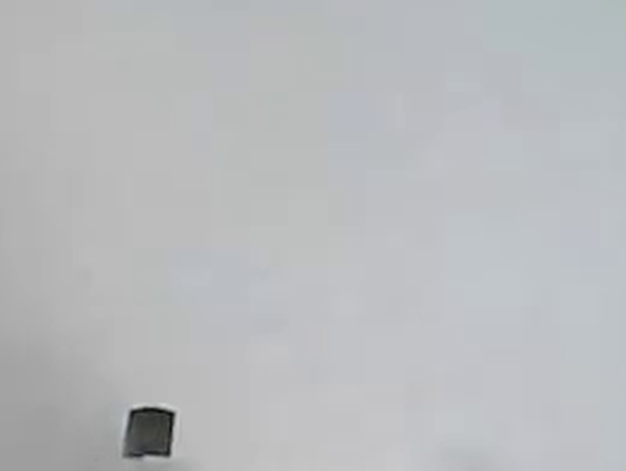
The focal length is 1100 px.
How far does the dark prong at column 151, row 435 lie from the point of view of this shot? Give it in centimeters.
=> 14.2
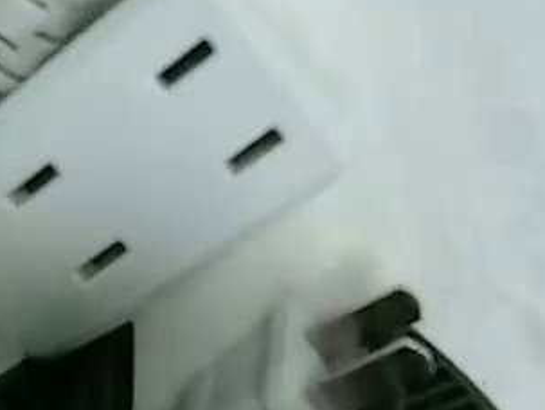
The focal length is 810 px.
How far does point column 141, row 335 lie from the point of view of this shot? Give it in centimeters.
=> 12.3
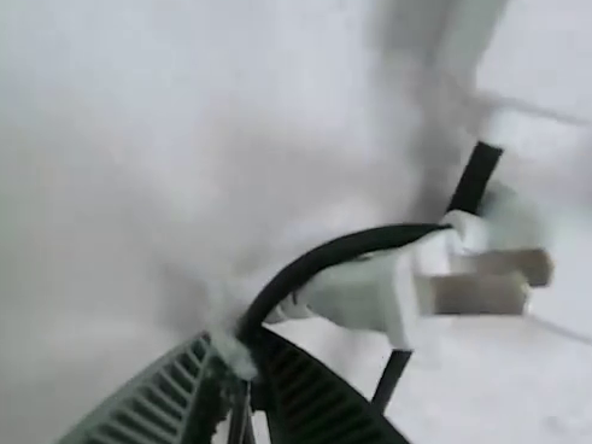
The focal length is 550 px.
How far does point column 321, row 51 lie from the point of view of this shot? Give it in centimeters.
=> 13.6
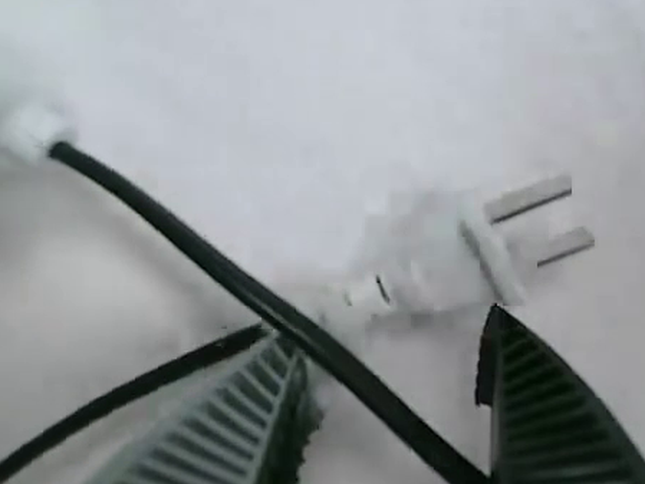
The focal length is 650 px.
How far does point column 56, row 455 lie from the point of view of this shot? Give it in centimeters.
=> 15.1
